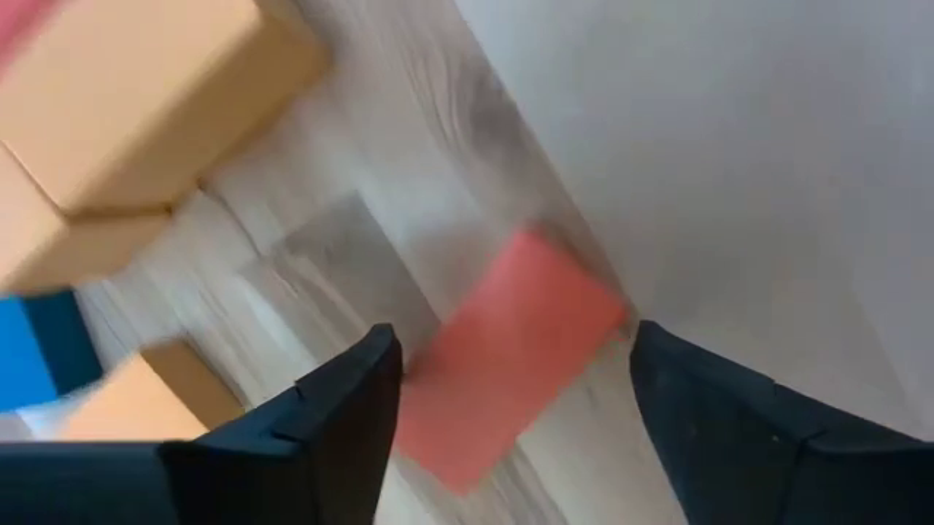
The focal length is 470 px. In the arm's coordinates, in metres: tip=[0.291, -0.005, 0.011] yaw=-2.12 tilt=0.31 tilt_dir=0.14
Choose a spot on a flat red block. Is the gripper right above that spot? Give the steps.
Flat red block: pixel (502, 358)
Going straight down, the gripper lands at: (514, 349)
Gap right in the picture: about -0.003 m
Gap up in the picture: about -0.002 m
Picture right, in the arm's axes = (cos(yaw), sin(yaw)) = (cos(-2.12), sin(-2.12)) = (-0.522, -0.853)
Picture up, in the arm's axes = (-sin(yaw), cos(yaw)) = (0.853, -0.522)
Move = gap right * picture right + gap up * picture up = -0.003 * (-0.522, -0.853) + (-0.002) * (0.853, -0.522) = (0.000, 0.004) m
New position = tip + move = (0.291, -0.005) + (0.000, 0.004) = (0.291, -0.001) m
Length of the move = sqrt(0.000^2 + 0.004^2) = 0.004 m
Lined up (within 0.02 m)? 0.004 < 0.02, so yes
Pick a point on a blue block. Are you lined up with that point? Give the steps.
Blue block: pixel (35, 358)
Going straight down, the gripper lands at: (514, 349)
Gap right in the picture: about -0.125 m
Gap up in the picture: about -0.006 m
Picture right, in the arm's axes = (cos(yaw), sin(yaw)) = (cos(-2.12), sin(-2.12)) = (-0.522, -0.853)
Picture up, in the arm's axes = (-sin(yaw), cos(yaw)) = (0.853, -0.522)
Move = gap right * picture right + gap up * picture up = -0.125 * (-0.522, -0.853) + (-0.006) * (0.853, -0.522) = (0.060, 0.110) m
New position = tip + move = (0.291, -0.005) + (0.060, 0.110) = (0.351, 0.105) m
Length of the move = sqrt(0.060^2 + 0.110^2) = 0.125 m
Lined up (within 0.02 m)? 0.125 >= 0.02, so no
